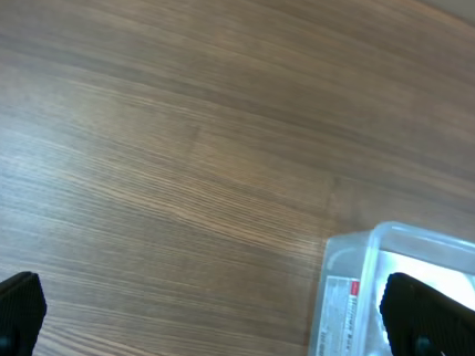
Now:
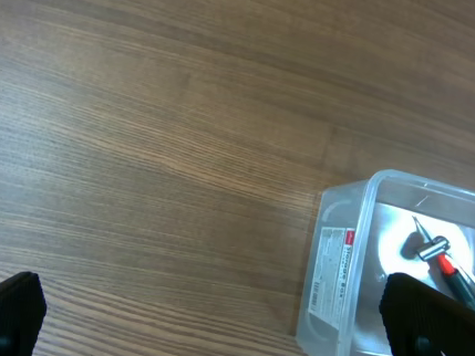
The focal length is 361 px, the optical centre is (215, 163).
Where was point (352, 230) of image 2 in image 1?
[357, 281]
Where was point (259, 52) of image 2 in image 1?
[264, 106]
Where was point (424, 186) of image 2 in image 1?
[427, 237]
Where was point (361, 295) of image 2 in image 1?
[367, 347]
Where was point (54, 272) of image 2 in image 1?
[64, 320]
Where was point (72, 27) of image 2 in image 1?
[90, 84]
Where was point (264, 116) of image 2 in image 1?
[269, 167]
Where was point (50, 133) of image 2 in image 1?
[66, 183]
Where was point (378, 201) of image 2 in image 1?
[381, 250]
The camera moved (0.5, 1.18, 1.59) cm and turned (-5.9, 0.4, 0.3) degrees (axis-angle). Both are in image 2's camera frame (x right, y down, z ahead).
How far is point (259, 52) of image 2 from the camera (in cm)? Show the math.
In image 1: (264, 106)
Lens distortion: small
Without the rotation = (264, 106) rotated by (5.9, -0.4, -0.3) degrees = (262, 67)
Shift in y = 67 - 52 = 15 px
Pixels from centre = 67 - 163 = -96 px
Depth = (focal length * move down - pixels from centre * move ahead) / shift = (361 * 1.18 - (-96) * 1.59) / 15 = (425.98 - (-152.64)) / 15 = 578.62 / 15 = 38.6 cm
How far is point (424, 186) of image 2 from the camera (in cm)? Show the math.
In image 1: (427, 237)
Lens distortion: small
Without the rotation = (427, 237) rotated by (5.9, -0.4, -0.3) degrees = (421, 198)
Shift in y = 198 - 186 = 12 px
Pixels from centre = 198 - 163 = 35 px
Depth = (focal length * move down - pixels from centre * move ahead) / shift = (361 * 1.18 - 35 * 1.59) / 12 = (425.98 - 55.65) / 12 = 370.33 / 12 = 30.9 cm
